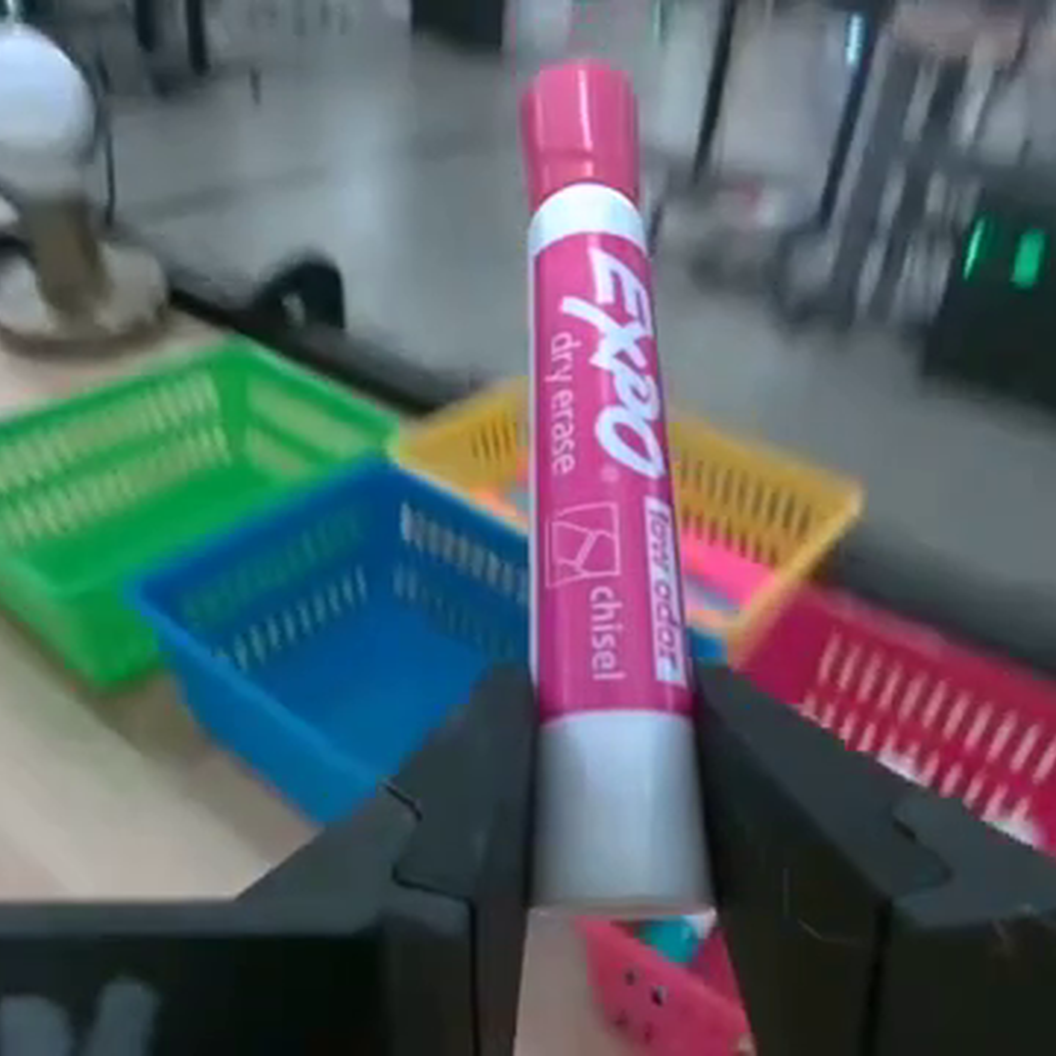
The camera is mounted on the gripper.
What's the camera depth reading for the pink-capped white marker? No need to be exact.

11cm

